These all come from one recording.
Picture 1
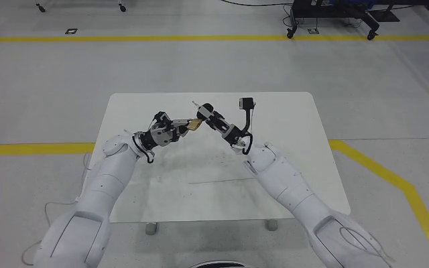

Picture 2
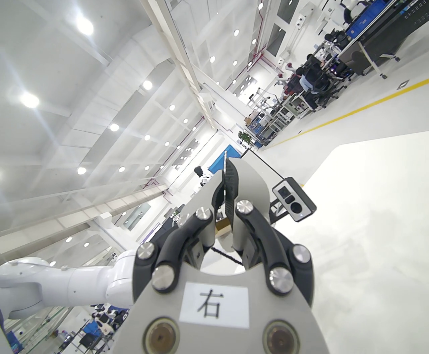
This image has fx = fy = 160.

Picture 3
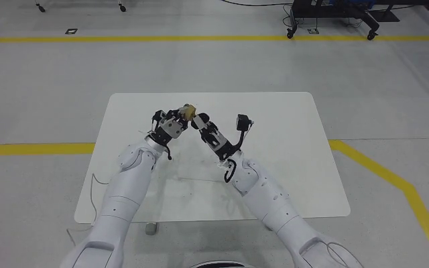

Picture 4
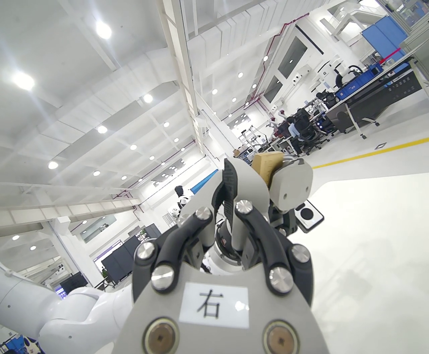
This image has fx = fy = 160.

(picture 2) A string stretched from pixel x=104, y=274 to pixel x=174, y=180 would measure 701 centimetres.
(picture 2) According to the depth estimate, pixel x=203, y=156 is 699 centimetres from the camera.
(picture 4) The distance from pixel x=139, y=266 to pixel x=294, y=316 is 7 centimetres.
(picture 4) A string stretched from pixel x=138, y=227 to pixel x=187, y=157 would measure 354 centimetres.
